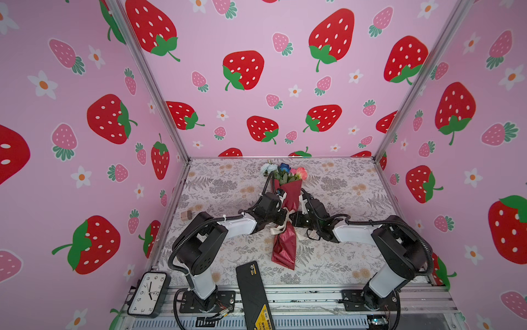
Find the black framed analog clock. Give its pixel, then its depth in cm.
(151, 287), 76.3 cm
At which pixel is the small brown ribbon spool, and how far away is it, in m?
(188, 213), 0.988 m
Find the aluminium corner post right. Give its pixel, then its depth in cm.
(378, 154), 124.2 cm
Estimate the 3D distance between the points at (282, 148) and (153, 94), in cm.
71.4
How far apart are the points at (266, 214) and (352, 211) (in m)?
0.515
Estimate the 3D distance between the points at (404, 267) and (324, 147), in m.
0.867
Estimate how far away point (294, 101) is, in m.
1.000
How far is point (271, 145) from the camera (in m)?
1.206
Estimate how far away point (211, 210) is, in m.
1.014
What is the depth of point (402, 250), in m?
0.470
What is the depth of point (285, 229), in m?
0.891
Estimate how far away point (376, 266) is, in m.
0.839
